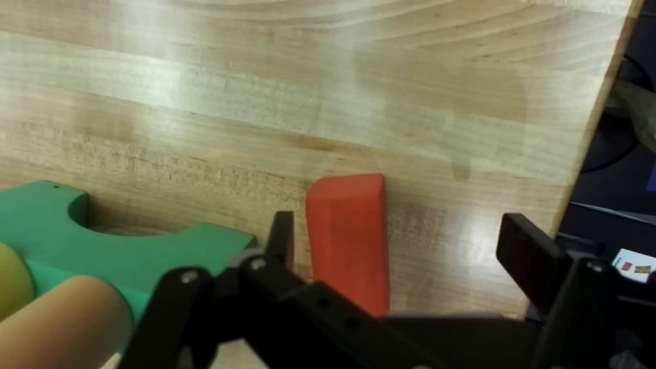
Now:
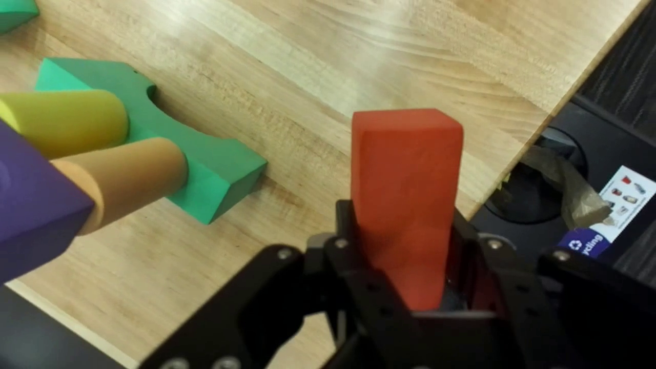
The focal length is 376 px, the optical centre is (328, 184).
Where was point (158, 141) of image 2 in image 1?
[69, 284]
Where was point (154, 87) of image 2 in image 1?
[84, 196]
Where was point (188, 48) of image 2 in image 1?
[104, 133]
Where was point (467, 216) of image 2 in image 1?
[556, 214]
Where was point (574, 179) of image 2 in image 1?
[636, 96]
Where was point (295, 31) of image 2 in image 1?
[219, 56]
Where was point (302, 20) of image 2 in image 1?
[222, 38]
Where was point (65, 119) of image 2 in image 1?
out of view
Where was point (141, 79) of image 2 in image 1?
[62, 194]
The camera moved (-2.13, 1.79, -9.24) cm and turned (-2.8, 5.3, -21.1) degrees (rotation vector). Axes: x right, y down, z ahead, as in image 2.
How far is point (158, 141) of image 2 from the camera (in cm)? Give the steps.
In image 1: (69, 284)
Lens distortion: small
Corrected for the turn = (69, 284) rotated by (2.8, -5.3, 21.1) degrees = (-1, 159)
Disparity in x = -1 - 158 = -159 px
Pixels from centre = -1 - 328 = -329 px
Depth = (focal length * move right - pixels from centre * move ahead) / disparity = (376 * (-2.13) - (-329) * (-9.24)) / (-159) = (-800.88 - 3039.96) / (-159) = -3840.84 / (-159) = 24.2 cm
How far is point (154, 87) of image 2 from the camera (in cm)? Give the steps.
In image 1: (84, 196)
Lens distortion: small
Corrected for the turn = (84, 196) rotated by (2.8, -5.3, 21.1) degrees = (47, 76)
Disparity in x = 47 - 154 = -107 px
Pixels from centre = 47 - 328 = -281 px
Depth = (focal length * move right - pixels from centre * move ahead) / disparity = (376 * (-2.13) - (-281) * (-9.24)) / (-107) = (-800.88 - 2596.44) / (-107) = -3397.32 / (-107) = 31.8 cm
